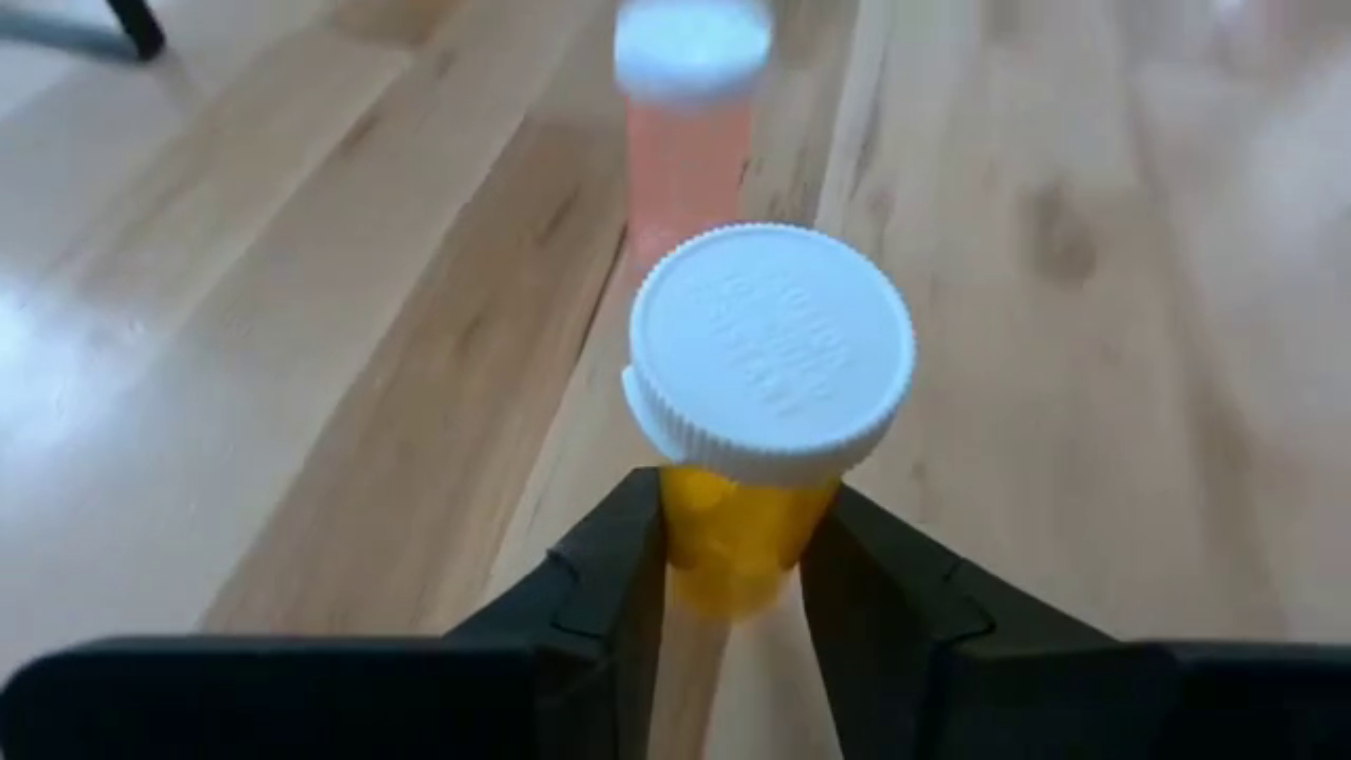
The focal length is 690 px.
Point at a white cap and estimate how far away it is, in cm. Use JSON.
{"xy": [771, 334], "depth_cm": 6.3}
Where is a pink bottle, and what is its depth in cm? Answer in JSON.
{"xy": [691, 43], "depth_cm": 11.4}
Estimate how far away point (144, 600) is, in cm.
12.0
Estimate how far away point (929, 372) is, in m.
0.156
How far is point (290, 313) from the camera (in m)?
0.156
